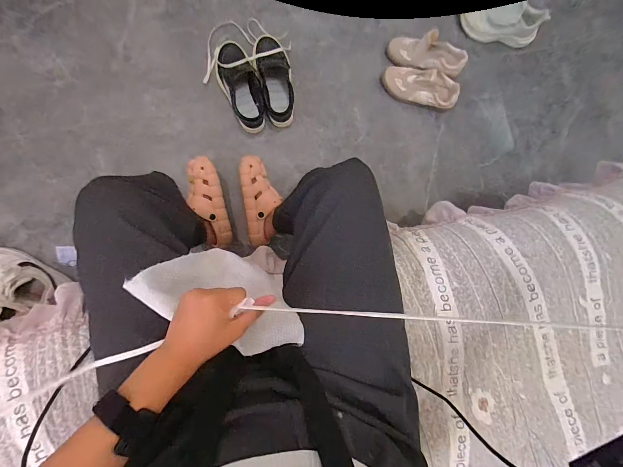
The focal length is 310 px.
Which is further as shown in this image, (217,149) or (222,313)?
(217,149)

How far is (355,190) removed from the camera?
0.455m

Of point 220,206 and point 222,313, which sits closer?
point 222,313

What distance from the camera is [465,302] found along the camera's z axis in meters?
0.485

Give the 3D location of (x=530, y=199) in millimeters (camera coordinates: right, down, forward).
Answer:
(450, -70, 628)

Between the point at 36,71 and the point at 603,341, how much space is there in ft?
4.543

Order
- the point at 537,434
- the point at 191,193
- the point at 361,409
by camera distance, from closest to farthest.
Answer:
the point at 361,409, the point at 537,434, the point at 191,193

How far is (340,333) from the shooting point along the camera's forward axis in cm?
40.3

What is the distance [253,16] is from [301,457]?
1.036 metres

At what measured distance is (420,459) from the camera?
0.364 meters

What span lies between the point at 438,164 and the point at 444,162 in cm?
1.9

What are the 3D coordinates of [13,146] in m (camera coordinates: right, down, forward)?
(-0.781, -0.227, 0.799)

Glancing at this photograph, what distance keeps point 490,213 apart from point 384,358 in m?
0.385

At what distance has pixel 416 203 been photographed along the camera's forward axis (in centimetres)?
89.5

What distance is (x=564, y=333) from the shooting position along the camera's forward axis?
50.0 cm

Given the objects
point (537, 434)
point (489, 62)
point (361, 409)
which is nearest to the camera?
point (361, 409)

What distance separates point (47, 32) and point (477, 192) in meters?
1.292

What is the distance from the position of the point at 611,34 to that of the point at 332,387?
1.331 meters

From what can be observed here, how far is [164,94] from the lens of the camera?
2.782ft

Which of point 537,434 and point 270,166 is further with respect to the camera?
point 270,166

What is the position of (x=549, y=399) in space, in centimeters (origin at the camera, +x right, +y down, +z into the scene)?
(39.3, 27.5, 50.5)

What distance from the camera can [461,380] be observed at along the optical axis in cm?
48.8

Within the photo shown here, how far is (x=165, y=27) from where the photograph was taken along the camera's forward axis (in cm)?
84.0
